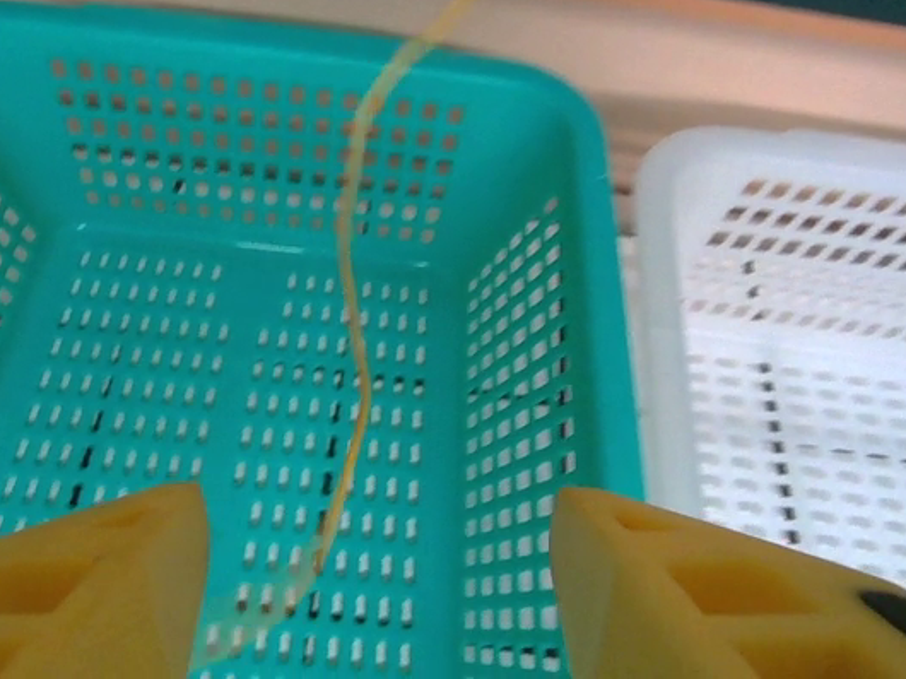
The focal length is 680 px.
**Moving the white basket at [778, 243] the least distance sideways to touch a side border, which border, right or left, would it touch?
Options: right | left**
right

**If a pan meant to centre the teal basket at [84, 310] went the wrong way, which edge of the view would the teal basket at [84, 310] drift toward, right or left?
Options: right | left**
left

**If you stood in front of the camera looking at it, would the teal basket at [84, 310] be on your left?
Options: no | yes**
no

